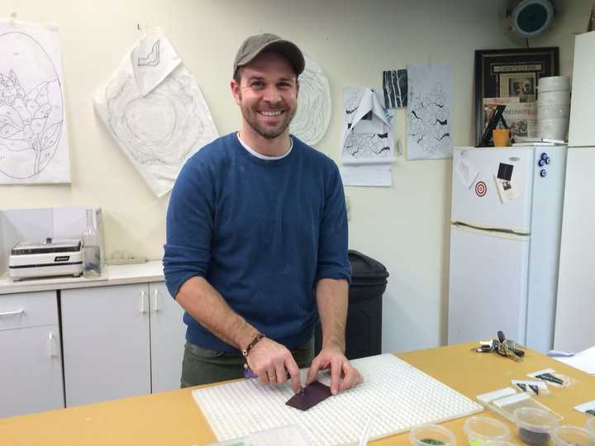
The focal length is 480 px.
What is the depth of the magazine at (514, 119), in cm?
320.5
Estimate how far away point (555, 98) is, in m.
2.834
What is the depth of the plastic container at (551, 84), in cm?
282.8
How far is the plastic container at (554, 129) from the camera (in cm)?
281.8
